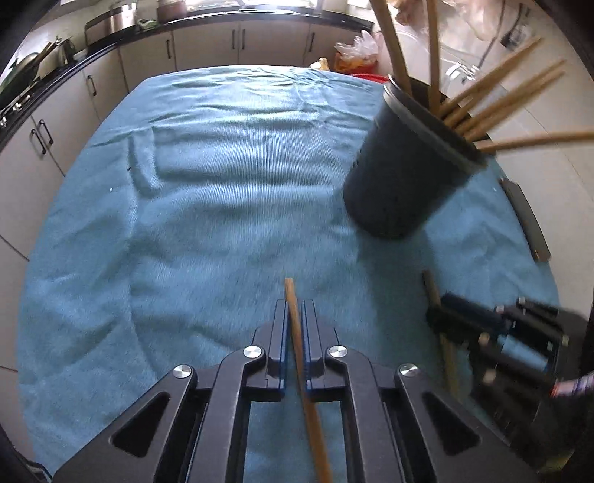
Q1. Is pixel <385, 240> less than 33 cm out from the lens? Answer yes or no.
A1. Yes.

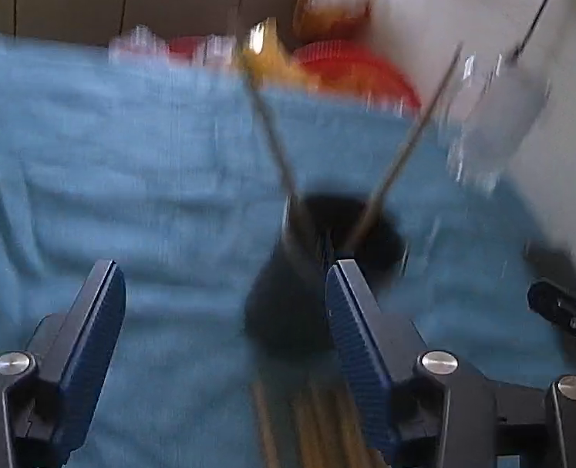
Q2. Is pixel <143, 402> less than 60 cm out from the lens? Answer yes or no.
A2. Yes.

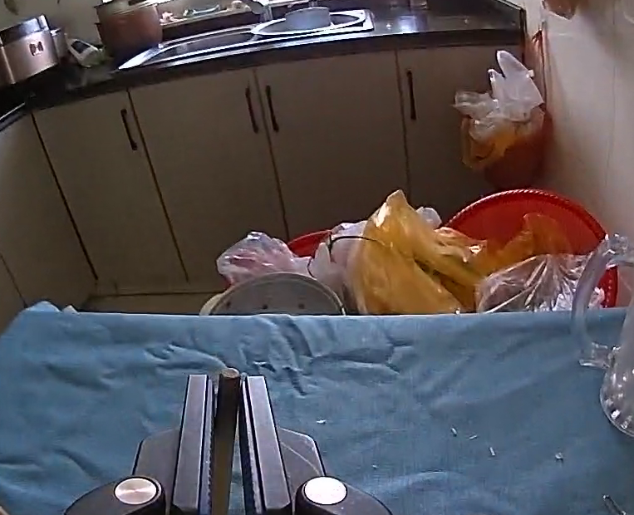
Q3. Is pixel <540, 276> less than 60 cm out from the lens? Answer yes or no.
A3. No.

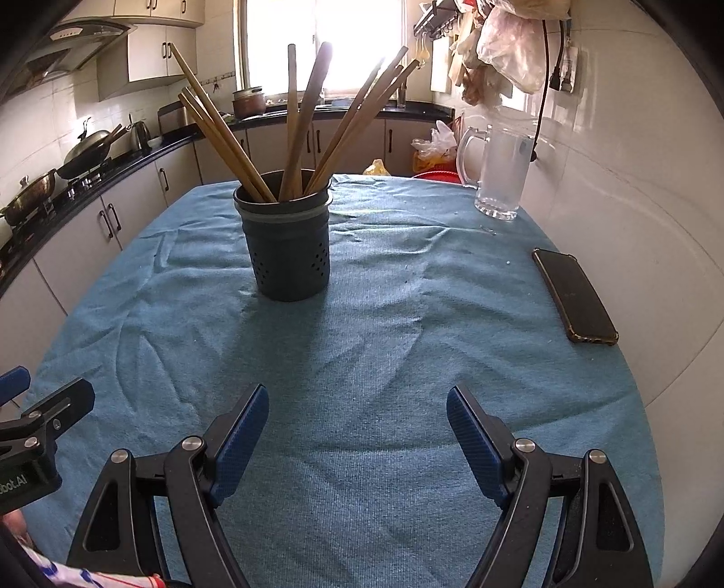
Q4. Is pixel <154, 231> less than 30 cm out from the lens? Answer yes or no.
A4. No.

